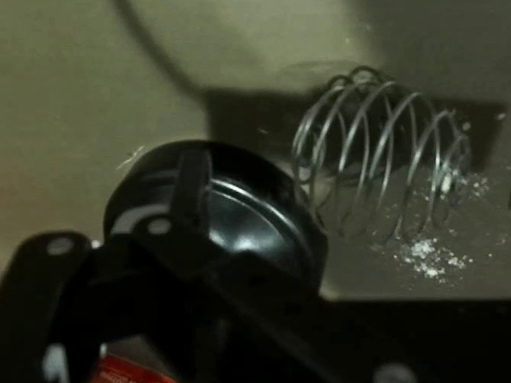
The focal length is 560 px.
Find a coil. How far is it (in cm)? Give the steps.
Location: (380, 147)
Opposite edges: (300, 123), (455, 205)
Size in pixels = √((455 − 300)² + (205 − 123)²) = 175 px
Real size ≈ 6.7 cm
Depth = focal length × real size / size in pixels = 560 × 6.7 / 175 = 21.4 cm
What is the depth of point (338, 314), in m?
0.083
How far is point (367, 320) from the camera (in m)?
0.087
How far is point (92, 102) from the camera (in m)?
0.230
